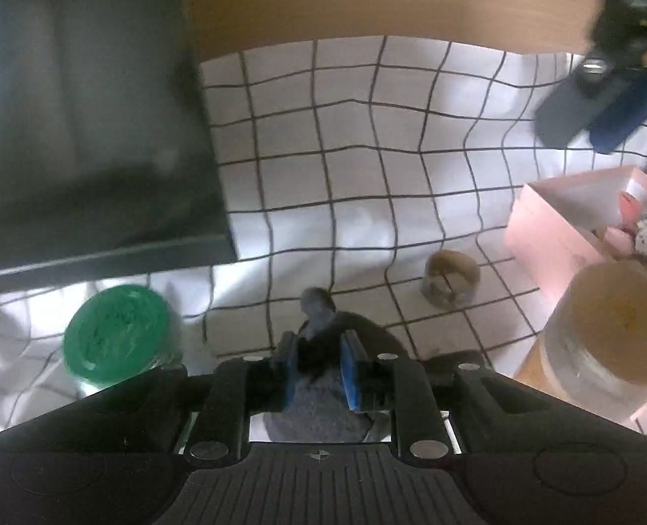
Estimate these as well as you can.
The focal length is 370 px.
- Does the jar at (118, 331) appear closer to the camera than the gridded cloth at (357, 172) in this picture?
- Yes
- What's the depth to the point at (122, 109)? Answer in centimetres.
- Estimated at 13.0 cm.
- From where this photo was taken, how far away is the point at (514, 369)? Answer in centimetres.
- It's roughly 22.3 cm from the lens.
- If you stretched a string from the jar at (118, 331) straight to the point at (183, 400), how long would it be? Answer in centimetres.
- 10.4 cm
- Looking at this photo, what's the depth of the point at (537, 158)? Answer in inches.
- It's about 13.0 in away.
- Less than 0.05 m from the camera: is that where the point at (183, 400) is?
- No
